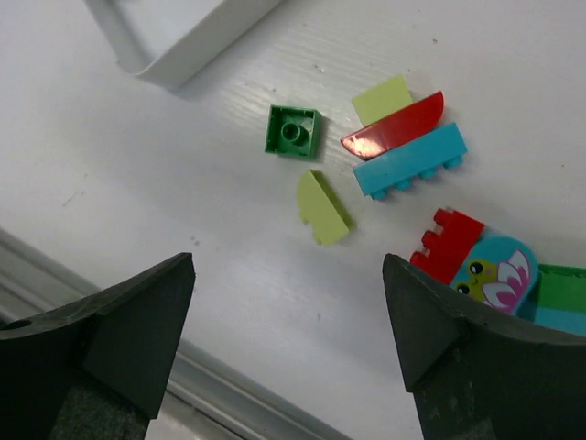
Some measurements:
### Which edge should a side-to-side scan start from, left or right, if the green square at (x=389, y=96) is meant to come after the small green lego at (x=294, y=132)?
left

### Should a gripper that must stay clear of the green square avoid moving right from the small green lego at (x=294, y=132), as seen by the camera?
yes

### Which half of the photo could be discarded by mistake without losing the part of the white tray at (x=168, y=29), right or left?
right

### Suppose two grippers wait at opposite side edges of the image. Which one, left or right, has the longer reach to the white tray at (x=168, y=29)?
right

